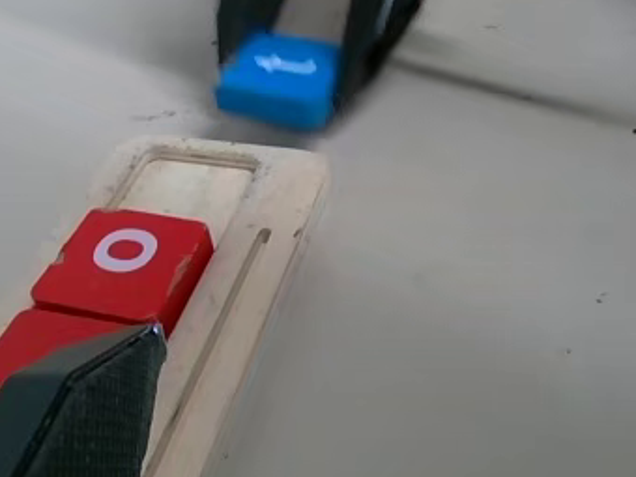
- Of pixel [599, 335] and pixel [8, 255], which lies nearer to the camera?
A) pixel [8, 255]
B) pixel [599, 335]
- B
- How far back from the lens is pixel [195, 206]?
A) 194 millimetres
B) 310 millimetres
- A
- Which is the closer of the two, pixel [453, 421] or pixel [283, 161]?
A) pixel [283, 161]
B) pixel [453, 421]
- B
- What's the camera's distance to pixel [86, 171]?
A) 212 millimetres
B) 109 millimetres
- A
- How far apart are pixel [8, 255] and pixel [86, 171] in real space, point to point?
A) 35 millimetres
B) 11 millimetres
C) 24 millimetres
D) 16 millimetres
- A
